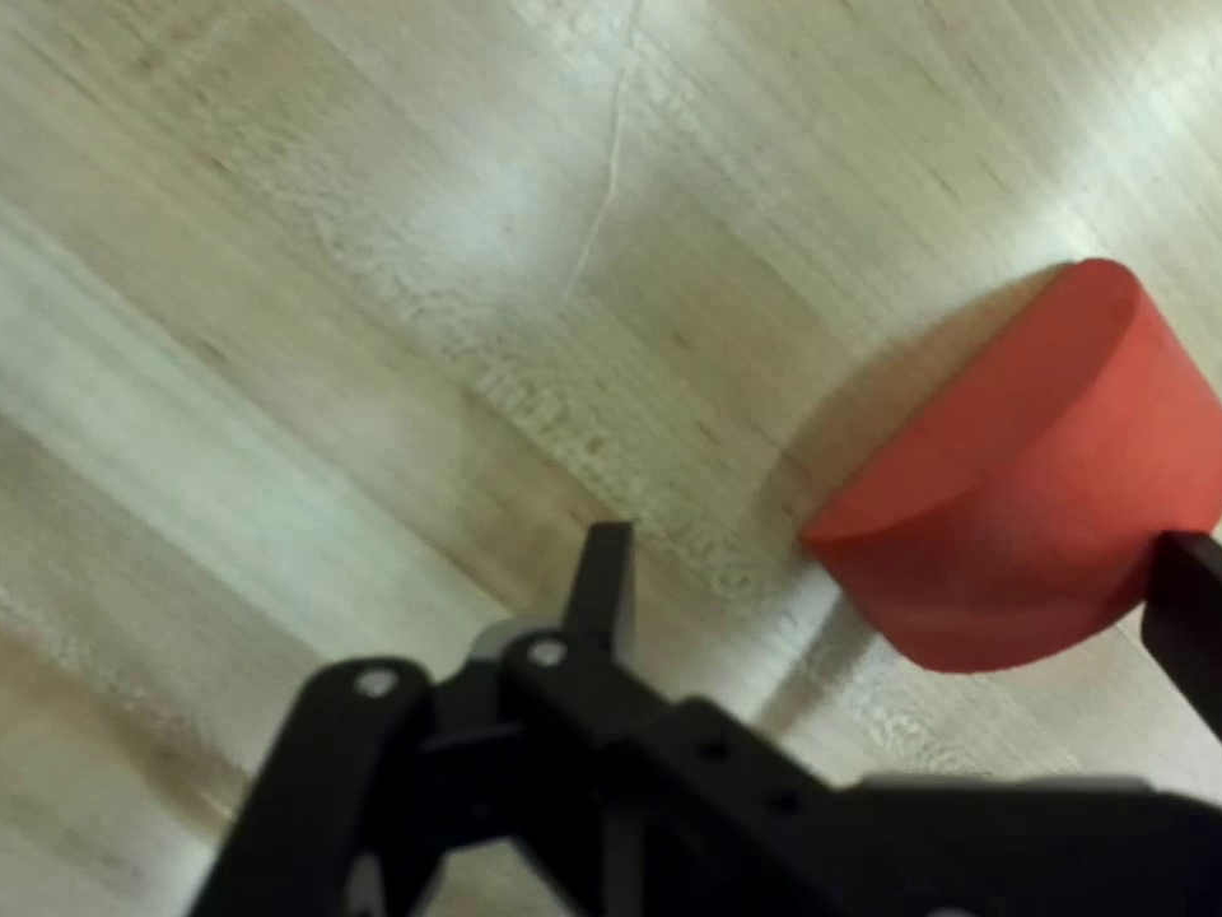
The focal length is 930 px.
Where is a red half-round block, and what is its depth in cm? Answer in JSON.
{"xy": [1038, 497], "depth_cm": 15.0}
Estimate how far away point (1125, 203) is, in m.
0.195
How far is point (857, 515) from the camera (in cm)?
17.1
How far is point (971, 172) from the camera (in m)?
0.187
